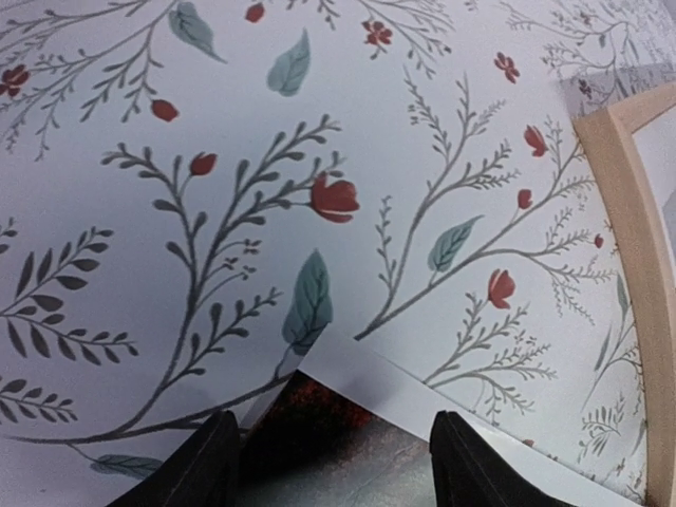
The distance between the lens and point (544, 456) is 12.7 cm.
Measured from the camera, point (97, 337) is 8.8 cm away.
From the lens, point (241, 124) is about 10.7 cm away.
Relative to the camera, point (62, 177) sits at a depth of 8.9 cm.
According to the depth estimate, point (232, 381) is 9.8 cm from the camera.
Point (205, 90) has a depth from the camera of 10.5 cm.
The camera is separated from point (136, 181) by 9.6 cm.
